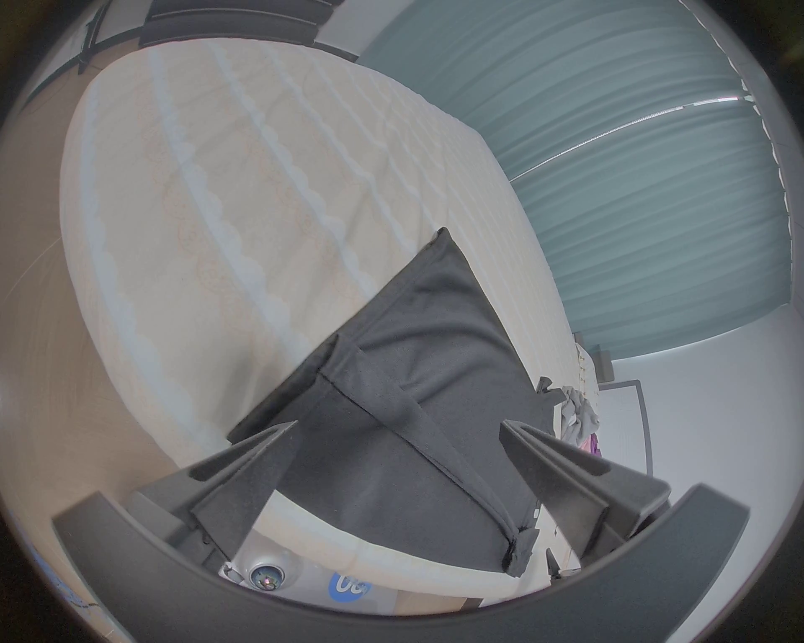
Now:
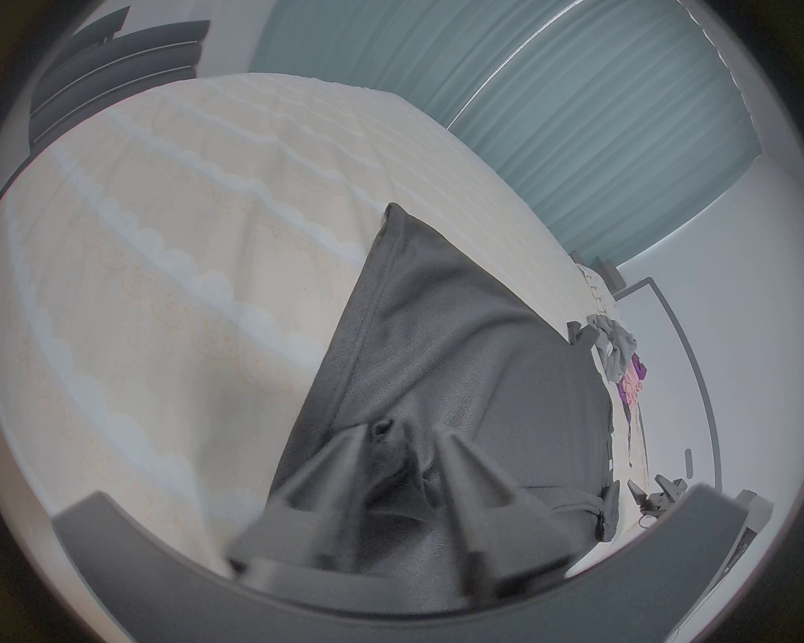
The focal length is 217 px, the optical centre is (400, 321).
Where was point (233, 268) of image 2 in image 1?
[346, 221]
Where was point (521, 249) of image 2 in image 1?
[526, 303]
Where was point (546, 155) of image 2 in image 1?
[586, 237]
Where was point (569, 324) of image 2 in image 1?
[542, 378]
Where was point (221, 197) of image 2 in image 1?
[347, 174]
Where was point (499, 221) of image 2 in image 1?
[517, 274]
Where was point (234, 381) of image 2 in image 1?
[329, 279]
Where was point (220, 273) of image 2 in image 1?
[338, 220]
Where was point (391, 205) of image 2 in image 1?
[443, 228]
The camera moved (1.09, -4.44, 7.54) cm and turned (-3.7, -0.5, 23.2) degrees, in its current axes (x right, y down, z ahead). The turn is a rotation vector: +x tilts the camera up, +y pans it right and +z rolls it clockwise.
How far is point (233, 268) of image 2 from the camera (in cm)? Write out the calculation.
Same point in image 1: (346, 221)
Lens distortion: too large to triangulate
Depth by eye ≈ 9.7 cm
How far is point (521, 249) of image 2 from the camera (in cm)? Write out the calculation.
Same point in image 1: (526, 303)
Lens distortion: too large to triangulate
Depth by eye ≈ 42.3 cm
